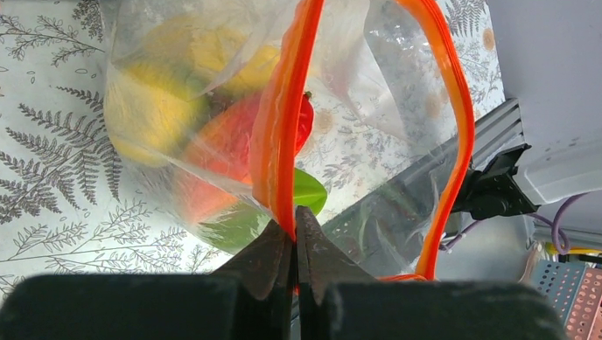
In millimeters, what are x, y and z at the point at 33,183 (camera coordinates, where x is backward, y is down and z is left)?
(-283, 10, 203)

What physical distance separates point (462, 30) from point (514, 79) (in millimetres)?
186

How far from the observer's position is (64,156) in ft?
0.964

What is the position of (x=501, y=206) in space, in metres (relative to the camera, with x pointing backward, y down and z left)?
(-0.473, 0.046, -0.254)

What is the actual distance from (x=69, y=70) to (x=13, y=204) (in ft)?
0.361

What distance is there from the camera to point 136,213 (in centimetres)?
32.8

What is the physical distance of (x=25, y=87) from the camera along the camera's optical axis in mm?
278

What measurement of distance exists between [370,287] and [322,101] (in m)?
0.424

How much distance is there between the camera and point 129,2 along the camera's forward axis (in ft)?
0.987

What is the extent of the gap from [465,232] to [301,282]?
0.613m

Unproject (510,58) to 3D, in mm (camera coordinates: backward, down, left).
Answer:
(-708, -213, -399)

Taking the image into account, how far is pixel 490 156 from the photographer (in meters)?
0.689

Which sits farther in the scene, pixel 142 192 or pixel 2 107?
pixel 142 192

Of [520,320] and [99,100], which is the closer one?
[520,320]

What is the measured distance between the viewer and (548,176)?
1.382ft

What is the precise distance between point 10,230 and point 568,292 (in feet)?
2.856

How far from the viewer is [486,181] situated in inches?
19.03

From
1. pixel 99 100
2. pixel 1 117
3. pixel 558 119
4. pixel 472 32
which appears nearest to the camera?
pixel 1 117

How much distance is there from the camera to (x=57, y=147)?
11.46 inches

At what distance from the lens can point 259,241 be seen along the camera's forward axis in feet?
0.339

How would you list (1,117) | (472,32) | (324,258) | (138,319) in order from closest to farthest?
(138,319) < (324,258) < (1,117) < (472,32)

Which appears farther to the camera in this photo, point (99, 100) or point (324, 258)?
point (99, 100)

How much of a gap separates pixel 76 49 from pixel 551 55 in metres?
0.740
